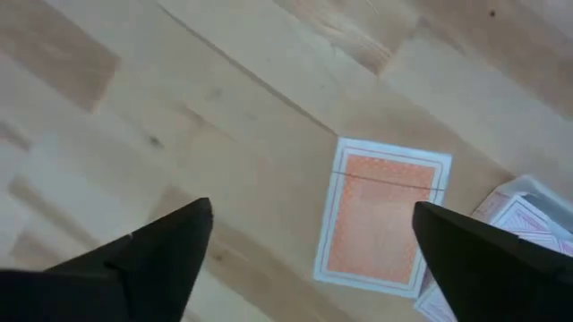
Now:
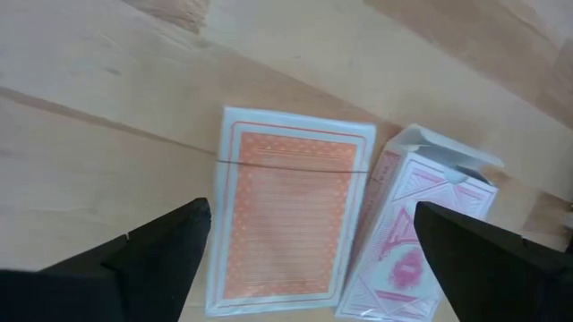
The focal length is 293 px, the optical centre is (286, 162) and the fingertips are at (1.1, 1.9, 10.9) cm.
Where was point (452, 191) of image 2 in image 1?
[556, 244]
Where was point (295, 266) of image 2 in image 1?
[381, 256]
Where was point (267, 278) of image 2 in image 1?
[359, 260]
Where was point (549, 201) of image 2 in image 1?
out of view
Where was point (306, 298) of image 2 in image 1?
[390, 285]
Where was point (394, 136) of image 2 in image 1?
[507, 181]
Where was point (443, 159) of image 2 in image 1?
[551, 213]
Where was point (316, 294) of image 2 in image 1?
[398, 284]
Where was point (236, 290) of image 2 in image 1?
[336, 264]
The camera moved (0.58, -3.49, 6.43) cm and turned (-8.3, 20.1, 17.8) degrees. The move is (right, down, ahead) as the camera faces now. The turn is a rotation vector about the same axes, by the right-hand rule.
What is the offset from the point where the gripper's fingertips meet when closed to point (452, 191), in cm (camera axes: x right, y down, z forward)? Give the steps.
Same point in image 1: (556, 244)
Lens distortion: small
Without the rotation = (556, 244) rotated by (8.3, -20.1, -17.8) degrees = (410, 134)
Parallax in y = 134 - 191 = -57 px
Pixels from centre = 134 - 162 = -28 px
Depth = (focal length * move down - pixels from centre * move ahead) / parallax = (293 * (-3.49) - (-28) * 6.43) / (-57) = (-1022.57 - (-180.04)) / (-57) = -842.53 / (-57) = 14.8 cm
Right of the camera = (x - centre x) * depth / focal length = (452 - 286) * 14.8 / 293 = 8.4 cm
Down from the camera = (y - centre y) * depth / focal length = (191 - 162) * 14.8 / 293 = 1.5 cm
Offset = (right, down, depth) - fingertips = (8.4, 1.5, 14.8) - (1.1, 1.9, 10.9) = (7.3, -0.4, 3.9) cm
Is that point where the fingertips would close? no
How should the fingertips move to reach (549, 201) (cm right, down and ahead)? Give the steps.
Same point in image 1: out of view, so can't triangulate
Depth by eye ≈ 20.6 cm
Right of the camera ≈ 18.7 cm
Down from the camera ≈ 2.8 cm
Offset = (right, down, depth) - fingertips = (18.7, 2.8, 20.6) - (1.1, 1.9, 10.9) = (17.6, 0.9, 9.7) cm
Is that point where the fingertips would close? no
